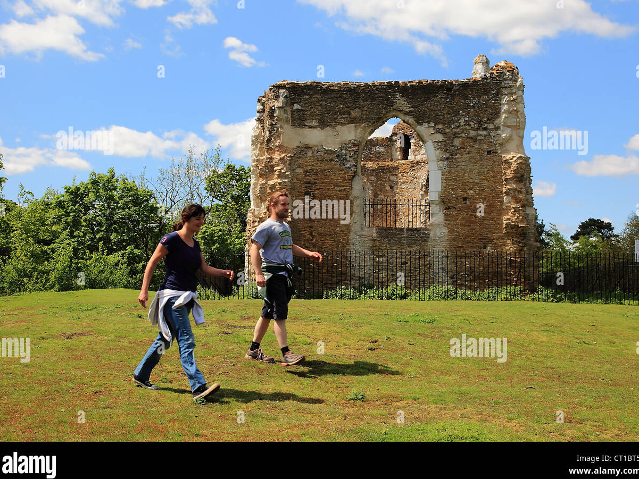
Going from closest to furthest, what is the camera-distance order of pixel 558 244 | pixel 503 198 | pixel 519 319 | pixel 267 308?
pixel 267 308
pixel 519 319
pixel 503 198
pixel 558 244

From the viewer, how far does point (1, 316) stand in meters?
11.5

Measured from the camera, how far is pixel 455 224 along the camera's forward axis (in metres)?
19.9

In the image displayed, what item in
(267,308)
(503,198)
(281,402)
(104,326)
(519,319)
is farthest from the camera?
(503,198)

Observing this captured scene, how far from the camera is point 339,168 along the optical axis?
19.9 m

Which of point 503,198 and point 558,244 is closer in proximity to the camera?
point 503,198

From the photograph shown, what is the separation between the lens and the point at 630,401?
246 inches

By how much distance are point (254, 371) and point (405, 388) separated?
73.4 inches

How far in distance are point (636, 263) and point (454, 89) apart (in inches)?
362

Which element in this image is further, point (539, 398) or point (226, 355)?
point (226, 355)

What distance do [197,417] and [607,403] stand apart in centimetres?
451

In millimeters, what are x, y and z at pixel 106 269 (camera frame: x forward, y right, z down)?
(20397, -7950, 1111)

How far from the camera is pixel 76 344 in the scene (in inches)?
325

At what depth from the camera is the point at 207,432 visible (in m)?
4.72

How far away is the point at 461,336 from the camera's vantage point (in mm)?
9608

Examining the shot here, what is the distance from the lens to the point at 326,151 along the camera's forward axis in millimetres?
19910

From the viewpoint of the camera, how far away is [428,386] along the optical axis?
6.68 meters

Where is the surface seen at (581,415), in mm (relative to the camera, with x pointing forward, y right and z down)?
(5608, 2691, 1810)

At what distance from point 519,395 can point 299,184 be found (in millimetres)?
14440

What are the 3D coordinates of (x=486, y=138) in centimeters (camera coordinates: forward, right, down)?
(2001, 615, -372)

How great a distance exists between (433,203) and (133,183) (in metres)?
17.5

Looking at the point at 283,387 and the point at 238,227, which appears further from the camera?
the point at 238,227
